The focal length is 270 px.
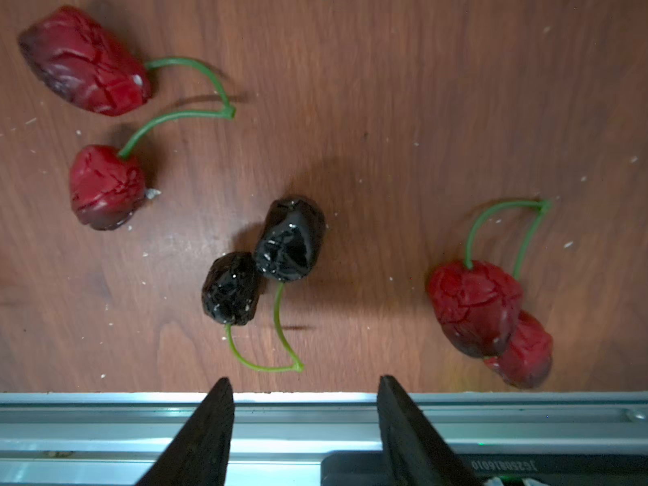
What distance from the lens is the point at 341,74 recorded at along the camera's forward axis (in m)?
0.096

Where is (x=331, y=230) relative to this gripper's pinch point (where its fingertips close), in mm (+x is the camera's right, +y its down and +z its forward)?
(11, -53, 21)

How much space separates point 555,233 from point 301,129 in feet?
0.363

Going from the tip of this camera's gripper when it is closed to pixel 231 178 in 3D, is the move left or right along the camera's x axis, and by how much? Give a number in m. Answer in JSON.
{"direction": "left", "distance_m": 0.030}

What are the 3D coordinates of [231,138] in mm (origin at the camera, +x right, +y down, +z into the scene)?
(-36, -38, 103)

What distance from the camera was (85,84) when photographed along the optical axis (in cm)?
7.9

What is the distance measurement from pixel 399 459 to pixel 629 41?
14.4 centimetres

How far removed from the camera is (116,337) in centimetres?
13.4

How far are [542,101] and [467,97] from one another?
0.086 ft

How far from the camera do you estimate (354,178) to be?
0.109 metres

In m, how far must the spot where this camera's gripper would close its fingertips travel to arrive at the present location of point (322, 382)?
0.054

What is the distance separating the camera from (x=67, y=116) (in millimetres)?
99

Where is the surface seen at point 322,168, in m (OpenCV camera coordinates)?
(-0.001, -0.028, 0.107)

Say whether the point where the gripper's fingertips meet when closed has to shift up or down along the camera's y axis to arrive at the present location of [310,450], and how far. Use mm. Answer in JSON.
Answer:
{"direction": "down", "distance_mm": 65}

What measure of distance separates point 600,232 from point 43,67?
0.206 m

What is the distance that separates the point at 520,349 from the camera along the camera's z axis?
10.8 cm

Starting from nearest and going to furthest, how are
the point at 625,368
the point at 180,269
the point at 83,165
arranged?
the point at 83,165 < the point at 180,269 < the point at 625,368

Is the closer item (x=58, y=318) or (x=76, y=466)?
(x=58, y=318)

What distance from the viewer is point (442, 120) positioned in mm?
102

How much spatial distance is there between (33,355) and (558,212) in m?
0.261

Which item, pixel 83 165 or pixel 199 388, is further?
pixel 199 388

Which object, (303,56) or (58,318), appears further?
(58,318)

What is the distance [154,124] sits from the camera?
3.58 inches

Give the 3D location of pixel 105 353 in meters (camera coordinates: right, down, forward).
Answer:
(-0.116, 0.055, 0.138)

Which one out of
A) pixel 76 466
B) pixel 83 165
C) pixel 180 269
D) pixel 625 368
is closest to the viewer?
pixel 83 165

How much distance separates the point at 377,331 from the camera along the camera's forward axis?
0.134m
